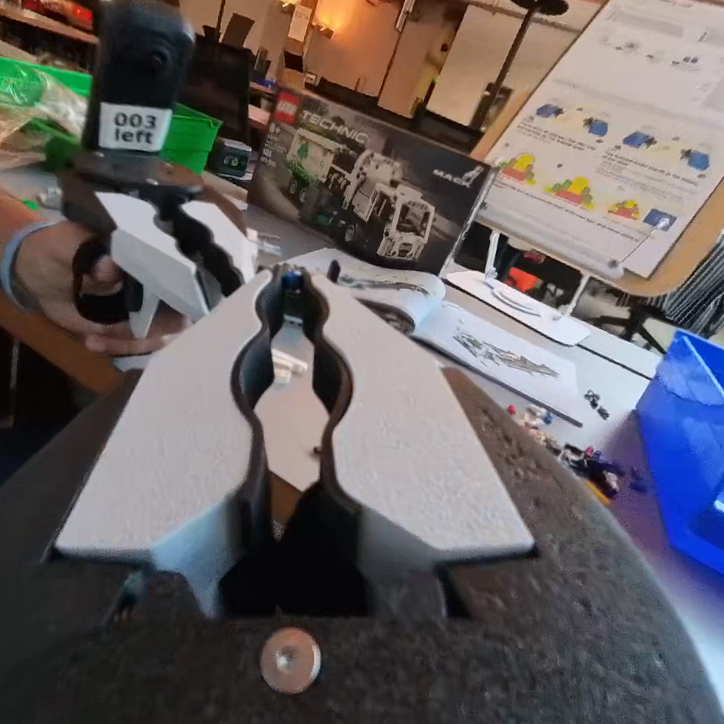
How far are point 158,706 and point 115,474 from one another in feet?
0.11

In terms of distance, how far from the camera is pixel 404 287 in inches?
24.37

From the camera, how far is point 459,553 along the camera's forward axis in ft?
0.22

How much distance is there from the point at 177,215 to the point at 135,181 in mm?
30

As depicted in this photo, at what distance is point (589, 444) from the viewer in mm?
504

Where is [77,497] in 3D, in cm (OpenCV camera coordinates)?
(-4.2, 1.9, 6.7)

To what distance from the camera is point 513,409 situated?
49.9 centimetres

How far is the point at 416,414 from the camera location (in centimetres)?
8.7

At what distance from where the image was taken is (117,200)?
22.3cm

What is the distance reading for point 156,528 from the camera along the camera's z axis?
0.07 metres

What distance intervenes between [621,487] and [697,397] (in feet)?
0.34

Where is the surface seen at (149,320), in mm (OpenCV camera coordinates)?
(-103, -21, 221)

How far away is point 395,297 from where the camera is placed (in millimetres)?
573

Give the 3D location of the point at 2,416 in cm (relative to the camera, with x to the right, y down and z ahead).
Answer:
(-87.6, 12.9, 108.3)

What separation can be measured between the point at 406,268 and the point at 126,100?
524 mm

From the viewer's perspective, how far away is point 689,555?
40.3cm
